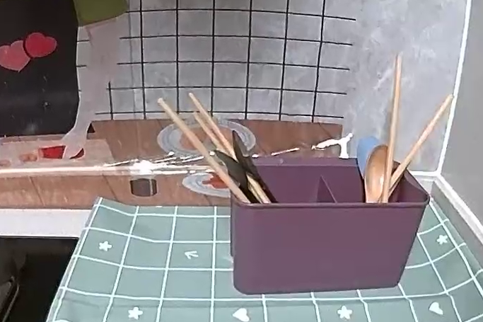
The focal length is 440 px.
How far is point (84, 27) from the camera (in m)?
0.441
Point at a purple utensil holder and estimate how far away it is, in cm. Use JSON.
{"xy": [319, 237], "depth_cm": 39.2}
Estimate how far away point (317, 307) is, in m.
0.408
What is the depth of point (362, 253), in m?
0.407
